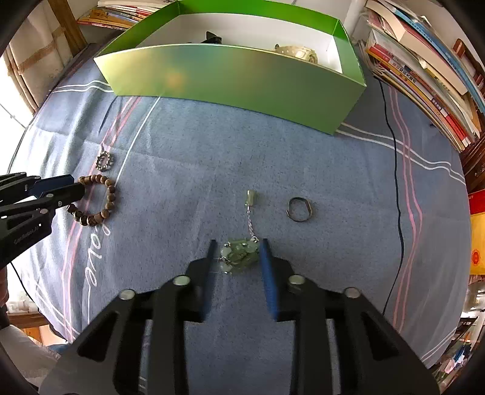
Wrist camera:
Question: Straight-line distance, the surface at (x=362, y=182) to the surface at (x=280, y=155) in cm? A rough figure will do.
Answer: 9 cm

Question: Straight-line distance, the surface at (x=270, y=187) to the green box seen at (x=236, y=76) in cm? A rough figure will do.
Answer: 10 cm

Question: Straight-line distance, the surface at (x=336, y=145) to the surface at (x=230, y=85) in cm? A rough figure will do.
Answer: 12 cm

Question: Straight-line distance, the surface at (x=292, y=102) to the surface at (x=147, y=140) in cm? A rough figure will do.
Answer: 14 cm

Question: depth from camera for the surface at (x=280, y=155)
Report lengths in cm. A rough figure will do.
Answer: Depth: 16 cm.

